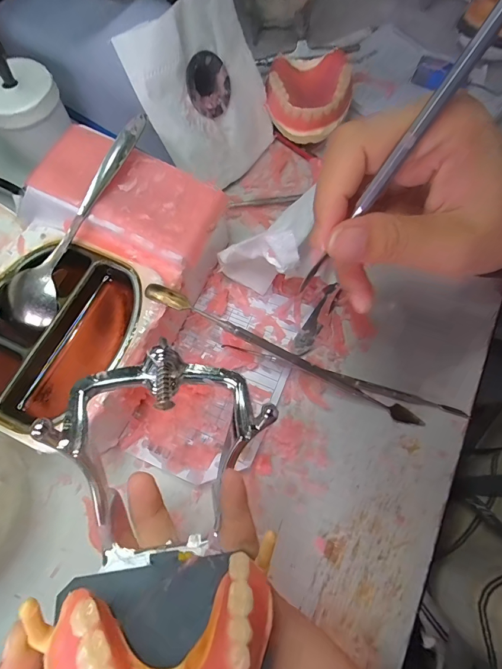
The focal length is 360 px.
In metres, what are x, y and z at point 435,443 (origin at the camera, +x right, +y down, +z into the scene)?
(0.122, 0.072, 0.237)

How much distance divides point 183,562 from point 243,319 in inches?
6.41

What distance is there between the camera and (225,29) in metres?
0.252

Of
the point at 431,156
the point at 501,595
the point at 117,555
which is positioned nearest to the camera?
the point at 431,156

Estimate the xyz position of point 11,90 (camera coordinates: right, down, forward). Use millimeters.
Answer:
(-165, -167, 246)

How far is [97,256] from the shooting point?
0.223 meters

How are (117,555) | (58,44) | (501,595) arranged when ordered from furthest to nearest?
(58,44) > (501,595) > (117,555)

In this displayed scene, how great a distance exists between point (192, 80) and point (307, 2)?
191 mm

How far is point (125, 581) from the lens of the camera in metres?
0.133

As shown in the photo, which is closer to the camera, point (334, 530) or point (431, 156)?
point (431, 156)

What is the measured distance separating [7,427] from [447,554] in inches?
11.82

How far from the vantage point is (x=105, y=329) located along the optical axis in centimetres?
22.8

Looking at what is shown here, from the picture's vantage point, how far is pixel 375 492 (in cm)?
22.7

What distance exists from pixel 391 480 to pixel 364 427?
36 millimetres

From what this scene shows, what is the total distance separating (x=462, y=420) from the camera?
0.789 feet

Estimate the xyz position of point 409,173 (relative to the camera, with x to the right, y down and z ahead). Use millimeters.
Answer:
(59, -60, 134)

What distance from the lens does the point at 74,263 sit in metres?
0.238

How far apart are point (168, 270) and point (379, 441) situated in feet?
0.580

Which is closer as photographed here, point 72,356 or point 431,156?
point 431,156

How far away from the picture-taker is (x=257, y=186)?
310 mm

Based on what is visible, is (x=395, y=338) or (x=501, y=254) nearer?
(x=501, y=254)

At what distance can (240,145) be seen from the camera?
29.5cm

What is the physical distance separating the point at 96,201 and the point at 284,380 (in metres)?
0.166
